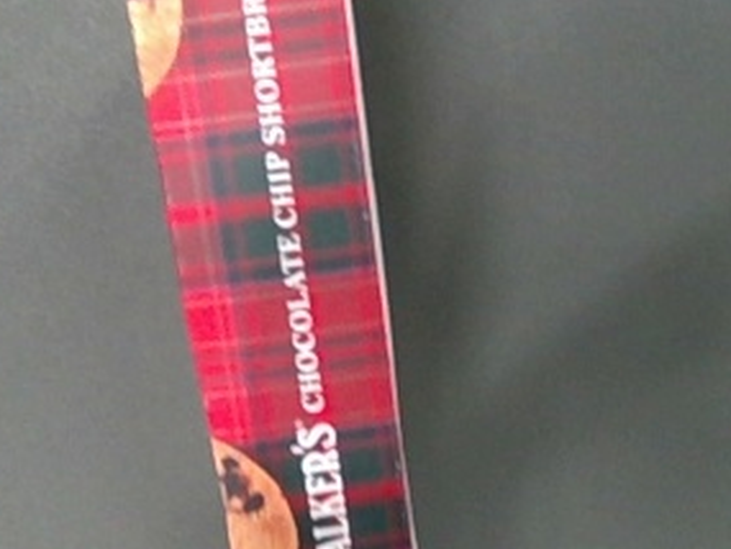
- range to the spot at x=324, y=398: 20 cm.
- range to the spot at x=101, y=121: 27 cm.
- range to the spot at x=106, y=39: 27 cm.
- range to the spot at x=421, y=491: 29 cm.
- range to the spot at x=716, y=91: 27 cm.
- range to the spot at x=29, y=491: 29 cm.
